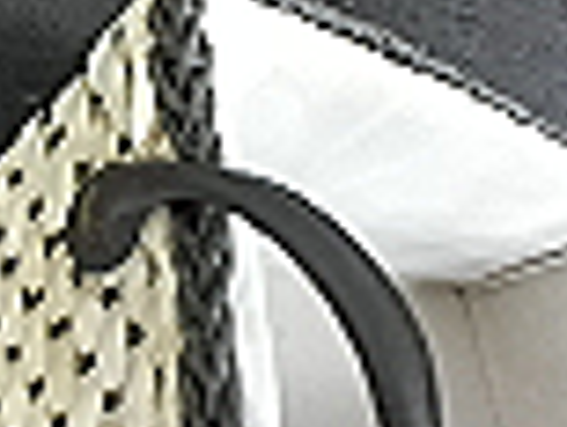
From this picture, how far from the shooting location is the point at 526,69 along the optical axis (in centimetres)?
72.8

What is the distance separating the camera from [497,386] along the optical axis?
48.3 centimetres

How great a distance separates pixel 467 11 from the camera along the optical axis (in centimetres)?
66.8

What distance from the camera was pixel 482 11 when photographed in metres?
0.68

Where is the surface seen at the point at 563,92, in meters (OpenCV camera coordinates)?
(0.322, -0.141, 0.773)

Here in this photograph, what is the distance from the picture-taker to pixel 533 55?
739 mm

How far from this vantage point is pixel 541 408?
1.518 feet

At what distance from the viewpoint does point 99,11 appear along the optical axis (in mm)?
411

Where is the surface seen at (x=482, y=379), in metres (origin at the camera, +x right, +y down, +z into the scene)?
(0.144, 0.120, 0.488)

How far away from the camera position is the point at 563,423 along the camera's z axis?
0.45 meters

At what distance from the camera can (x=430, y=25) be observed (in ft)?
2.06
